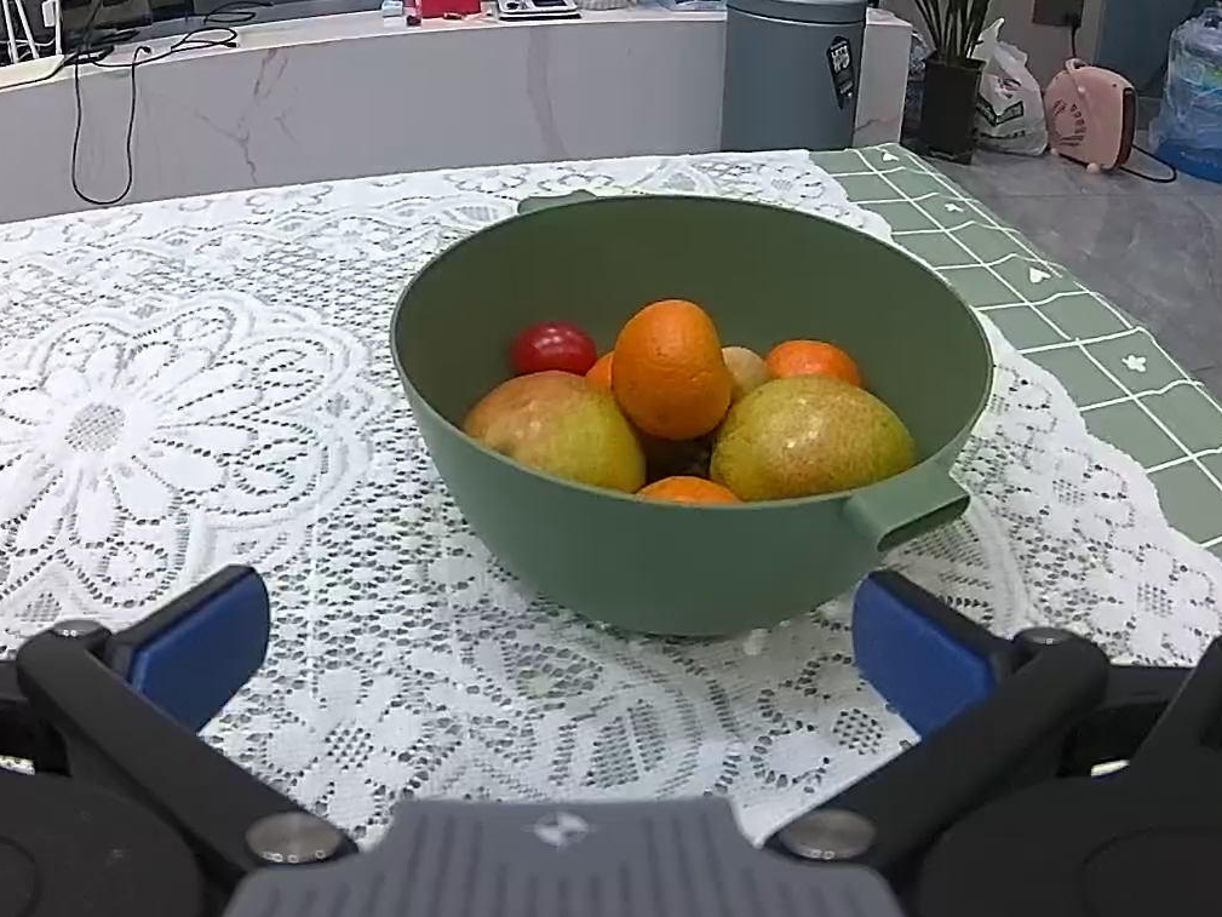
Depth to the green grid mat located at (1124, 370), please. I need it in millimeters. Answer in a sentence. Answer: The green grid mat located at (1124, 370) has a depth from the camera of 404 mm.
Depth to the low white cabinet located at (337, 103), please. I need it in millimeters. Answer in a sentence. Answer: The low white cabinet located at (337, 103) has a depth from the camera of 1579 mm.
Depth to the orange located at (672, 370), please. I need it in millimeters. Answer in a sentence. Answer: The orange located at (672, 370) has a depth from the camera of 288 mm.
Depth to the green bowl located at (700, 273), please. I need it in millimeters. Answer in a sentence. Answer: The green bowl located at (700, 273) has a depth from the camera of 383 mm.
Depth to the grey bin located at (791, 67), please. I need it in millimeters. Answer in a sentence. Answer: The grey bin located at (791, 67) has a depth from the camera of 1442 mm.
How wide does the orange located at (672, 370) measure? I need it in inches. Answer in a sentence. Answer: Side to side, the width of the orange located at (672, 370) is about 1.5 in.
